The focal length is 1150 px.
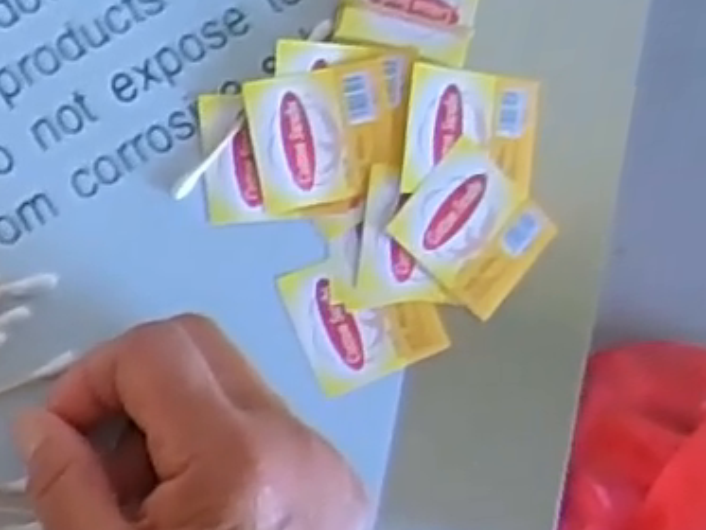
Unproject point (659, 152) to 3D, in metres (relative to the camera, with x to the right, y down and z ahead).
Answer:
(0.374, -0.136, 1.519)

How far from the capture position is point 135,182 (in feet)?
1.12

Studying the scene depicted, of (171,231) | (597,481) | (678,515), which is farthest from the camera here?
(597,481)

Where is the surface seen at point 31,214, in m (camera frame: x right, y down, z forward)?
(-0.094, -0.015, 0.331)

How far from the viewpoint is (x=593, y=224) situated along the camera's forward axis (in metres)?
0.39

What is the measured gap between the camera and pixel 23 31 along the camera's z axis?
33.8cm

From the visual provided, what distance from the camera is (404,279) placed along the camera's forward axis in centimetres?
35.8

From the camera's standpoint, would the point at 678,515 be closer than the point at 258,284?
No

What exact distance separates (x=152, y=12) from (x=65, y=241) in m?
0.07

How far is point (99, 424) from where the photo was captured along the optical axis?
30.4cm

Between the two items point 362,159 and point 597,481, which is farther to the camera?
point 597,481

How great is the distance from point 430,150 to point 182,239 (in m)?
0.08

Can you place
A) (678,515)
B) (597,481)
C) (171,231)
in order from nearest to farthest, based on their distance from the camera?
(171,231) < (678,515) < (597,481)

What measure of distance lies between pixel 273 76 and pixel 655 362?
0.65m

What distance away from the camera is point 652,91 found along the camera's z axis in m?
1.53

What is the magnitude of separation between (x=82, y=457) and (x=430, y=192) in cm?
13.8

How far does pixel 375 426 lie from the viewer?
35.1 centimetres

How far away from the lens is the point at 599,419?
855 mm

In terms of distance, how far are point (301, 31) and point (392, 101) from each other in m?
0.04

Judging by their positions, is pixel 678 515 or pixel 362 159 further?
pixel 678 515

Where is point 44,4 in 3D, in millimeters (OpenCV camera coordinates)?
(-92, -78, 342)

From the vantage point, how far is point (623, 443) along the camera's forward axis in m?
0.83

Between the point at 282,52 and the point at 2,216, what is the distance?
0.319 feet
